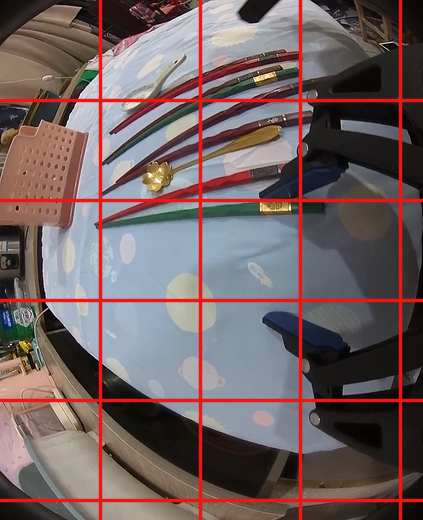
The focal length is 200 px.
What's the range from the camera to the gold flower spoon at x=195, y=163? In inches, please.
About 6 in

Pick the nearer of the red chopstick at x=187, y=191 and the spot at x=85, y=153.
The red chopstick at x=187, y=191

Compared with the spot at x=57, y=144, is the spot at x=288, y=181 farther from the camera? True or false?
False

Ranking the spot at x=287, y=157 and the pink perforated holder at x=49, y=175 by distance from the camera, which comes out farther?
The pink perforated holder at x=49, y=175

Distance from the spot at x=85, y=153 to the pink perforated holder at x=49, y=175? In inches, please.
About 3 in

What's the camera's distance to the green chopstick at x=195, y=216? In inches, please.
About 6 in

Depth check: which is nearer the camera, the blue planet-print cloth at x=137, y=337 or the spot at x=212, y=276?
The spot at x=212, y=276

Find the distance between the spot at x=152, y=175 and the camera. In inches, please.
About 6 in

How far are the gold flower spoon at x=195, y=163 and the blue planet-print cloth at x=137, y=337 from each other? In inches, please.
About 7 in

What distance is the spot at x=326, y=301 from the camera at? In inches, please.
About 4 in

